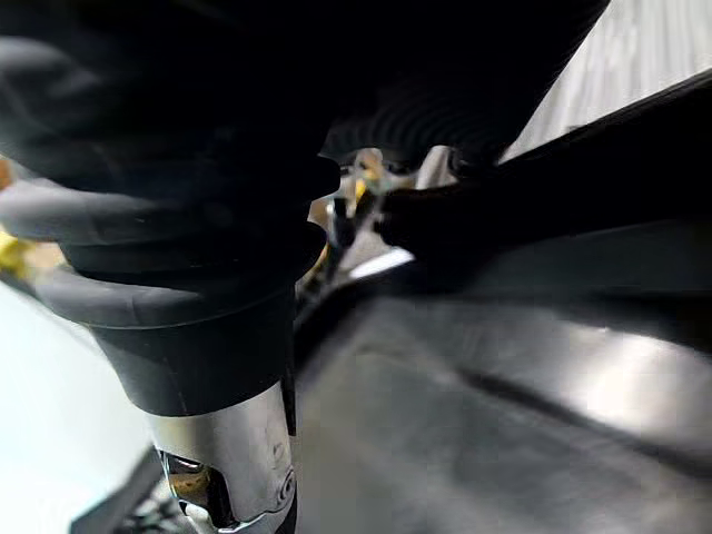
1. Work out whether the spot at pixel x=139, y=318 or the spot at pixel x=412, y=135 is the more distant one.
The spot at pixel x=412, y=135
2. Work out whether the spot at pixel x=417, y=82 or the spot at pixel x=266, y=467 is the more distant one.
The spot at pixel x=266, y=467
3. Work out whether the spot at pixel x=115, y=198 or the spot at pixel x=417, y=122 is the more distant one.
The spot at pixel x=417, y=122
